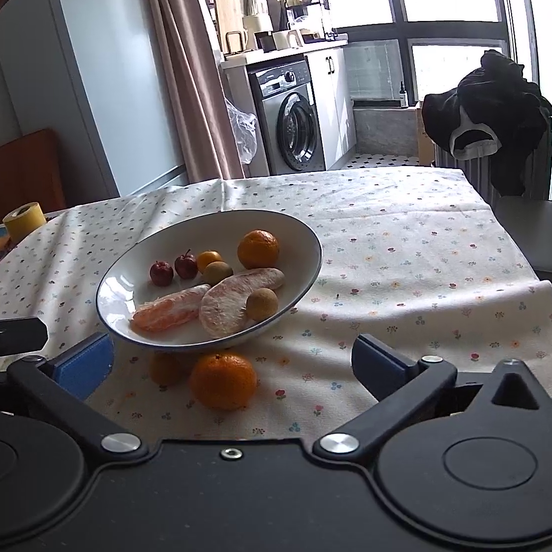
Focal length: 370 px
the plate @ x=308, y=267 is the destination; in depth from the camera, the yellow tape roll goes closer
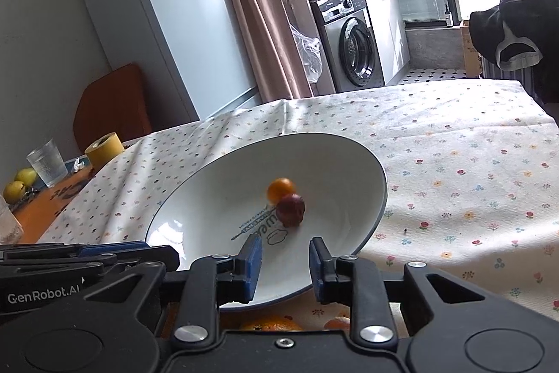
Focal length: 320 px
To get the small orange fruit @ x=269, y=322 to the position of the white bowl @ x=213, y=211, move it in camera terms 6.2 centimetres to the left, 4.0 centimetres up and 14.5 centimetres forward.
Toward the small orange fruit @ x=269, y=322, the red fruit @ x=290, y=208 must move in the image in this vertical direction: down.
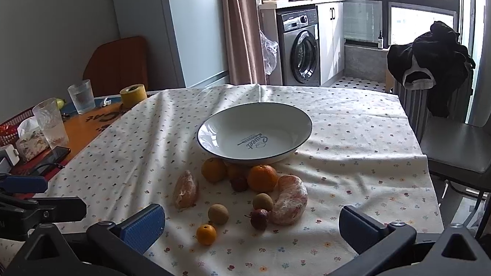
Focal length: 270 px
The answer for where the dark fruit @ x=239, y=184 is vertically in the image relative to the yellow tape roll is down.
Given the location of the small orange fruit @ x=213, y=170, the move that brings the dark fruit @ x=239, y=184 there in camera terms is 4.0 centimetres to the left, 2.0 centimetres up and 1.6 centimetres forward.
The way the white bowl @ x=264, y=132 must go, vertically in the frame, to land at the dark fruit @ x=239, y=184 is down.
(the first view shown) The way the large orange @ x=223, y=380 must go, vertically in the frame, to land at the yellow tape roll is up.
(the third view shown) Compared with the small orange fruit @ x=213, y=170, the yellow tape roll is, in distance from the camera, farther.
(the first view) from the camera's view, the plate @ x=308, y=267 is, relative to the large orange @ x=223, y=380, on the right.
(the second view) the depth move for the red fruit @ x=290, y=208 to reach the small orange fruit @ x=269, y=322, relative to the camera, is closer
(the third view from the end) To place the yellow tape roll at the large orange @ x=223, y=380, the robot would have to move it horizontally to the right in the image.
